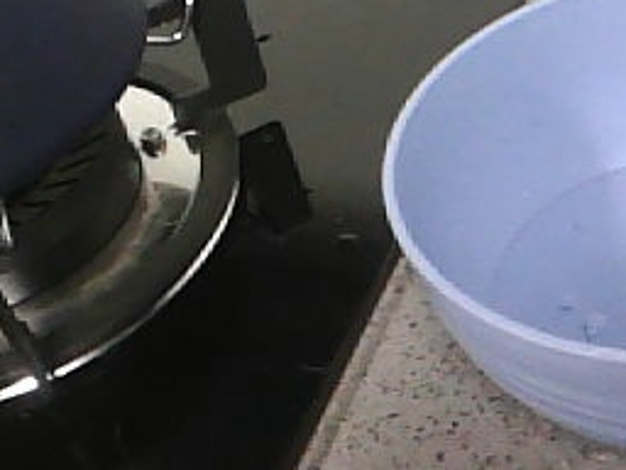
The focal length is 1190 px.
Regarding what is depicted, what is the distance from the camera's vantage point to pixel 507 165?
34.1 centimetres

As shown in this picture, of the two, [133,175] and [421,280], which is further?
[133,175]

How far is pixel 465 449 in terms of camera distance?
322 millimetres

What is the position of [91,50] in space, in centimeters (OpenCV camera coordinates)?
(-6.3, -5.3, 34.9)

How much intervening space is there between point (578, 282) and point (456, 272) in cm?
4.3

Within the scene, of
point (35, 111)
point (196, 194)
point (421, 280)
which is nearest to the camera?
point (421, 280)

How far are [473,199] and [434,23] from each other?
159 mm

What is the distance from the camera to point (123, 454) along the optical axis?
0.344 meters

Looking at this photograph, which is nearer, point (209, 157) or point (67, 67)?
point (67, 67)

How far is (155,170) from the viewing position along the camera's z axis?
424 millimetres

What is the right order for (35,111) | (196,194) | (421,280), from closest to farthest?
(421,280), (35,111), (196,194)

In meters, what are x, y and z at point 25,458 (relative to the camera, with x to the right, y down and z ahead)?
(-0.083, 0.065, 0.351)

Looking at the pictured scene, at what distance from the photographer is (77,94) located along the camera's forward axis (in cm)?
34.7

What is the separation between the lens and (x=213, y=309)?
38.0 centimetres

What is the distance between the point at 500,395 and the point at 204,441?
0.278 ft

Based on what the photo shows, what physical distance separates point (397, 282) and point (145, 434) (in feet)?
0.296

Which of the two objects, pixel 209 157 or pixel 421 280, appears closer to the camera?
pixel 421 280

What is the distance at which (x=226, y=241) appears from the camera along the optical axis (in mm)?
403

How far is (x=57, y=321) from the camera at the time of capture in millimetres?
376

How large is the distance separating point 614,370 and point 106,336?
18.1cm

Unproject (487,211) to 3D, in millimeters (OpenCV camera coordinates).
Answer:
(49, -7, 335)

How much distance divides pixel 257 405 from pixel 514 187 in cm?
9.7

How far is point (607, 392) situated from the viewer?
247mm
